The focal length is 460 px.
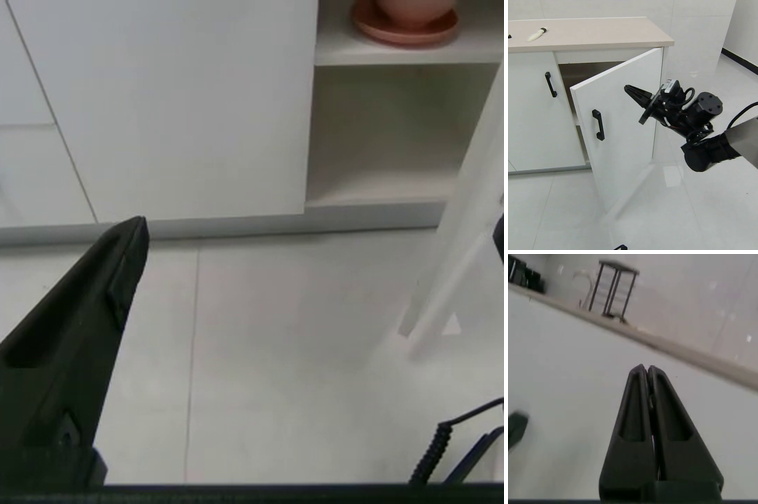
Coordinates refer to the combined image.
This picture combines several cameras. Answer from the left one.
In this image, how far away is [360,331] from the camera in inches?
32.23

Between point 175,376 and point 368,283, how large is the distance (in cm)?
39.7

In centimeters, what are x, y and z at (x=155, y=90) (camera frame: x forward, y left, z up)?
(69.2, 13.6, 23.4)

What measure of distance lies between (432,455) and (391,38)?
0.630 meters

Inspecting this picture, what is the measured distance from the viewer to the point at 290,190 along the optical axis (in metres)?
0.838

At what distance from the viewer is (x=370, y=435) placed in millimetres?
700

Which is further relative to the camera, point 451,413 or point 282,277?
point 282,277

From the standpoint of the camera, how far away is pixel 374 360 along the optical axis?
0.780m

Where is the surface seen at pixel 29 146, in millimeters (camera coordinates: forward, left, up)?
(763, 346, 165)

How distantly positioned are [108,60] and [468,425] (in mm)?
759

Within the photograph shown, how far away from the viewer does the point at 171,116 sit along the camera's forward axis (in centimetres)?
72.3

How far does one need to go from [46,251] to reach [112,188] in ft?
0.857

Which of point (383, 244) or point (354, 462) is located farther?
point (383, 244)

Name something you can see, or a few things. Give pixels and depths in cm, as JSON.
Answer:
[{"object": "pink dish", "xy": [408, 21], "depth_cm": 70.3}]

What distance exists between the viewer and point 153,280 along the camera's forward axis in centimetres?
91.4

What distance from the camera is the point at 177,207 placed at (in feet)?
2.808

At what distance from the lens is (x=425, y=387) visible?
743 millimetres
